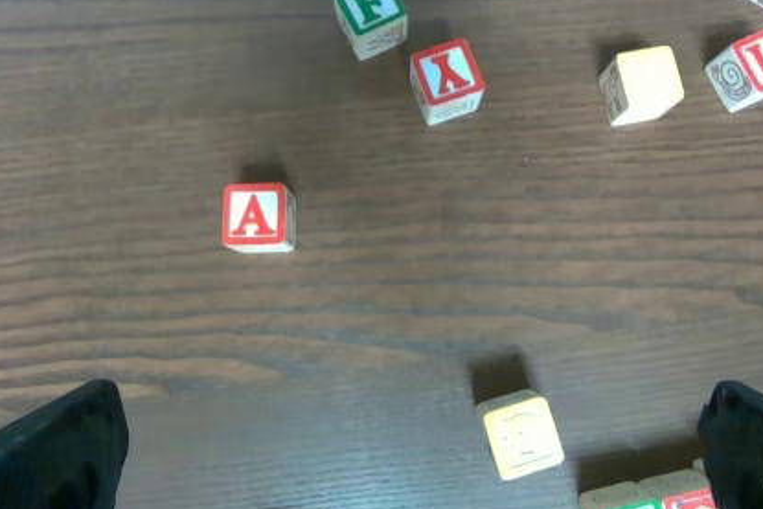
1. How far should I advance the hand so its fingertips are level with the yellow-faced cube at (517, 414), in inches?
about 5.2 in
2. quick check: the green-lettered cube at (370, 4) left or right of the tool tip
left
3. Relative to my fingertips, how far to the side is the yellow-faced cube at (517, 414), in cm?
5.0 cm right
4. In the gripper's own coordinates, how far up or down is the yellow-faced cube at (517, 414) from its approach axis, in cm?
13.4 cm down
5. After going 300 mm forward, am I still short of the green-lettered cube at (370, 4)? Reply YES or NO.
NO
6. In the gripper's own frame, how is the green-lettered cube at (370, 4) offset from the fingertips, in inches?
0.8 in left / 1.1 in up / 10.0 in forward
